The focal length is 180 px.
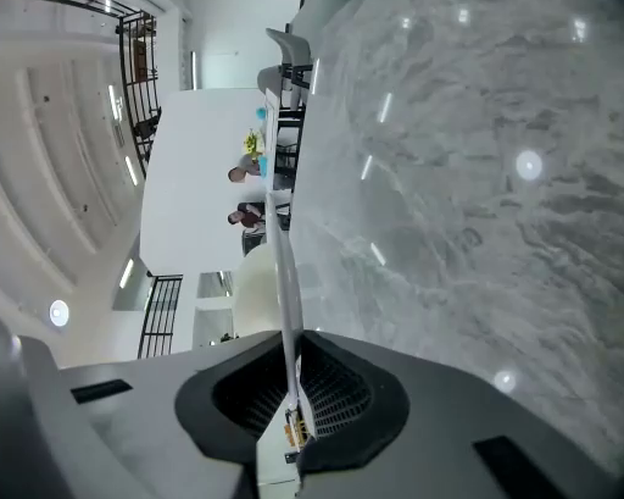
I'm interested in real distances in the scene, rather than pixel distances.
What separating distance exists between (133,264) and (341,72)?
6.883m

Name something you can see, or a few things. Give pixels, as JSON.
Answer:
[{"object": "plate", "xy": [283, 266]}]

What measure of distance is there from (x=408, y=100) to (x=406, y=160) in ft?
0.179

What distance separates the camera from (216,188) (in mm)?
2865

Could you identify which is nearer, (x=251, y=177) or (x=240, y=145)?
(x=240, y=145)

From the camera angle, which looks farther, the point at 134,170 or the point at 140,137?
the point at 134,170

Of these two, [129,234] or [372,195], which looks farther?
[129,234]

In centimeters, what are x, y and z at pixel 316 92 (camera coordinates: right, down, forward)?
(1.4, -32.3, 30.9)

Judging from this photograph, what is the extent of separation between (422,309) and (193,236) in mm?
4244

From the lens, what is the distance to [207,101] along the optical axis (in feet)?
6.270

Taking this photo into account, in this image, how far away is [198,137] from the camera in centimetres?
220.4

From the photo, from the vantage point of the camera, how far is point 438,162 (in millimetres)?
116

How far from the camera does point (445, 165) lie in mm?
111

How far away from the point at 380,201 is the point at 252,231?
11.549 ft

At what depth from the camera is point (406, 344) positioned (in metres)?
0.160

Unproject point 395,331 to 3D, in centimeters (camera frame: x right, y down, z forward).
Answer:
(8.6, 8.4, 17.5)

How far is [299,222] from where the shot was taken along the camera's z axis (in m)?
0.519

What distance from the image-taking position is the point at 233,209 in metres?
3.221
